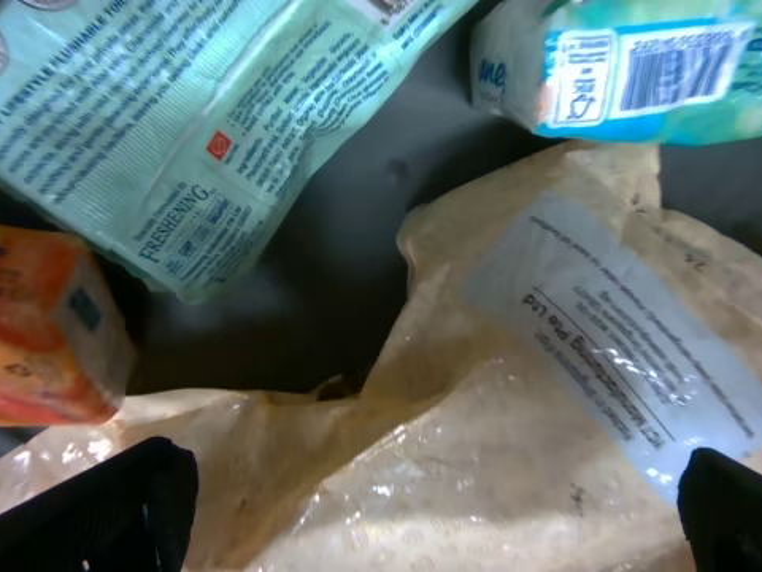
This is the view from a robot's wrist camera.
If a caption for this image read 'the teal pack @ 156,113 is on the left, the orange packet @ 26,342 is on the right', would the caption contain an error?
Yes

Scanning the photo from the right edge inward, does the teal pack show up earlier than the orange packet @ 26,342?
Yes

